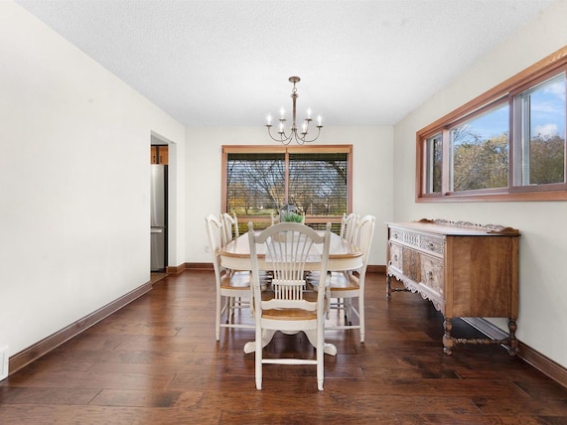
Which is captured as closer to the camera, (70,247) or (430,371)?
(430,371)

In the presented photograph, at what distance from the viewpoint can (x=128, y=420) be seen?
5.48ft

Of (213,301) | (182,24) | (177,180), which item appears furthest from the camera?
(177,180)

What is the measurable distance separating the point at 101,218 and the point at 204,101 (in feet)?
6.40

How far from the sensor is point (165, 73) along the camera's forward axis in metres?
3.35

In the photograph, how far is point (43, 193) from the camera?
2405mm

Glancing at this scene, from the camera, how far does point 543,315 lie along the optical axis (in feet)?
7.31

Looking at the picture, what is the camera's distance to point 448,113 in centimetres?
361

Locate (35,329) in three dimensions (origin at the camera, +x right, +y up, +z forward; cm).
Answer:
(-177, -83, 234)

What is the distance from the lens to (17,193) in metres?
2.17

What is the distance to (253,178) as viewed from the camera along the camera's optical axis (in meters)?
5.57

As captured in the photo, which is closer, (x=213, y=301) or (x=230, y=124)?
(x=213, y=301)

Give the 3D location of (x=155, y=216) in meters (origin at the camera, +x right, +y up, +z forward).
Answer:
(-2.05, -0.07, 5.28)

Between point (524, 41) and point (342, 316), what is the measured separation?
2.71m

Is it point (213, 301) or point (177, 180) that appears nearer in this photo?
point (213, 301)

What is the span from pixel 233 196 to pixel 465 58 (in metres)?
3.74

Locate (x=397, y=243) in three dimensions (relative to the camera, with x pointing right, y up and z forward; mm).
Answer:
(1231, -338, 3590)

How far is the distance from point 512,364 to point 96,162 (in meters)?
3.76

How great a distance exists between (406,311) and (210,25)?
10.5 ft

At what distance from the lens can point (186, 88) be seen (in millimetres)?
3766

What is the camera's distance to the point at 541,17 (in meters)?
2.29

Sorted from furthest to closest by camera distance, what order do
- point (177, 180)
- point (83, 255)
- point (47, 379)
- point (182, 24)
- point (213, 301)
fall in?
point (177, 180) > point (213, 301) > point (83, 255) > point (182, 24) > point (47, 379)

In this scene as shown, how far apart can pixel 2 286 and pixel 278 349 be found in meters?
1.87
